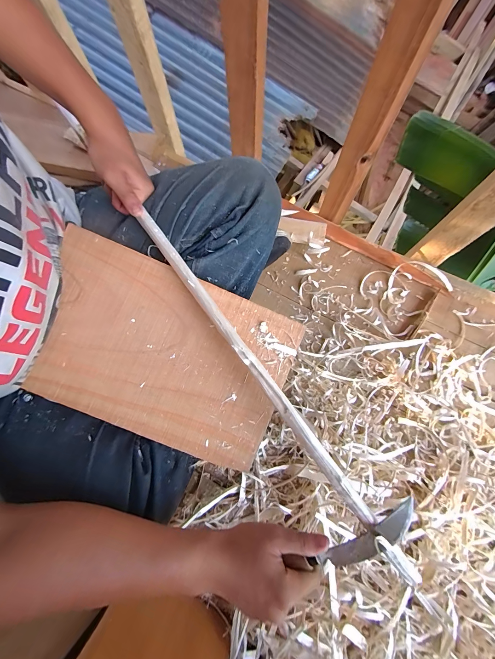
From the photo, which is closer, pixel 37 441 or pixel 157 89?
pixel 37 441

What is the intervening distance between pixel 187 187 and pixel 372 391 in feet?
1.49

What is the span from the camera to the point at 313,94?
1745 millimetres

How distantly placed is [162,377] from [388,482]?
1.252 feet

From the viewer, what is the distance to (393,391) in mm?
496

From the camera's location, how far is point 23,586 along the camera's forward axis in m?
0.21

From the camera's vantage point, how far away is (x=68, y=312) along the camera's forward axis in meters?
0.34

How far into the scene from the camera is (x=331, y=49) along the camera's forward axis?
5.818 feet

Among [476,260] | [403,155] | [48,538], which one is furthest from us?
[476,260]

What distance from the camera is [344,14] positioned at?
6.181ft

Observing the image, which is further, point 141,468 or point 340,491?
point 141,468

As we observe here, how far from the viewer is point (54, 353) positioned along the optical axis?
329mm

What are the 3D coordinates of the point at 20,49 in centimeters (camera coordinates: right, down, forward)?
(-24.0, -29.6, 29.2)

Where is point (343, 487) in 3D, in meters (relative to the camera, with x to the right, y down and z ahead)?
(0.096, 0.158, 0.274)

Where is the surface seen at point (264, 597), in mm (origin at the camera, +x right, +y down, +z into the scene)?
(16, 255, 263)

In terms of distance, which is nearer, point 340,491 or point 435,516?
point 340,491

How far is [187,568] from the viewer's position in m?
0.26

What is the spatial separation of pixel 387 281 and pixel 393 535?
430 millimetres

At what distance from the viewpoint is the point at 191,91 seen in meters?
1.59

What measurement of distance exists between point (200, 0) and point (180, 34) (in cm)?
31.2

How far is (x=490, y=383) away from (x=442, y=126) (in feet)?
1.85

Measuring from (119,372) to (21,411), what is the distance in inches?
5.17

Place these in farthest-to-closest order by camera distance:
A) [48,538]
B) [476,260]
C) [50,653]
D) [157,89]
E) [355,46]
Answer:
[355,46] → [476,260] → [157,89] → [50,653] → [48,538]
